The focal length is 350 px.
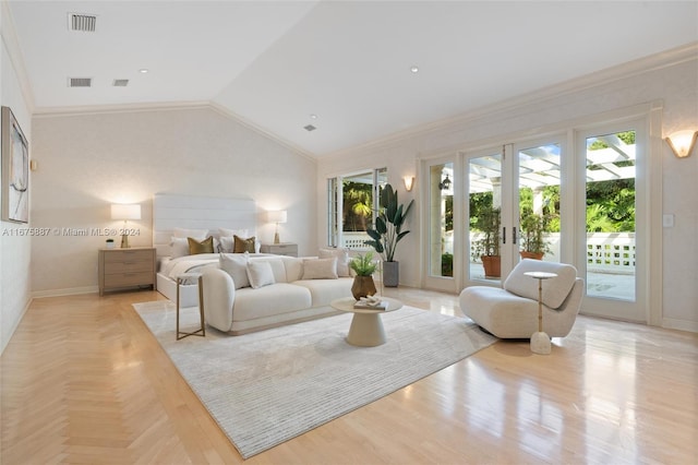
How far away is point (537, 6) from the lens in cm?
325

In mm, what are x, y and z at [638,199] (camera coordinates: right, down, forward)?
(3150, -362, 3838)

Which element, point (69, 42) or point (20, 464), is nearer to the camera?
point (20, 464)

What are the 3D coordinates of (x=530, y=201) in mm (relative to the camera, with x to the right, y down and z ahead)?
(2429, -416, 4719)

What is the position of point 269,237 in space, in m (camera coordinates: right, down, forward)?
(-1.69, 0.10, 7.54)

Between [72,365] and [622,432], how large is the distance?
11.8 ft

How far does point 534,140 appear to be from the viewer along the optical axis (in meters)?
4.71

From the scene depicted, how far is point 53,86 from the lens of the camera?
457 cm

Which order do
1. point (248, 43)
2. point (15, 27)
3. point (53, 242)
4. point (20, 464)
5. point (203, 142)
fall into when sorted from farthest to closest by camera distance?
1. point (203, 142)
2. point (53, 242)
3. point (248, 43)
4. point (15, 27)
5. point (20, 464)

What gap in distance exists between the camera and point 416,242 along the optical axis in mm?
6133

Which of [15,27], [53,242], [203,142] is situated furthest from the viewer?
[203,142]

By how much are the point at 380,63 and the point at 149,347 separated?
13.5 feet

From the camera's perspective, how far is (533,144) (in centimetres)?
472

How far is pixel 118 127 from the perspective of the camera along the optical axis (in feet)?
19.2

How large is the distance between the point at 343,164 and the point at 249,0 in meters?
4.21

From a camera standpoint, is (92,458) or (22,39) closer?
(92,458)

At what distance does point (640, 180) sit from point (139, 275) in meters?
6.82

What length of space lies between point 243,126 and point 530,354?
6458 mm

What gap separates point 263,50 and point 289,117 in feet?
6.29

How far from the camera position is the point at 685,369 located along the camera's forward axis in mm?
2588

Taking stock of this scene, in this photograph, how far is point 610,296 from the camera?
13.4 ft

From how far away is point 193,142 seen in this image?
6605mm

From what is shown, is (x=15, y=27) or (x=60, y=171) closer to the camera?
(x=15, y=27)
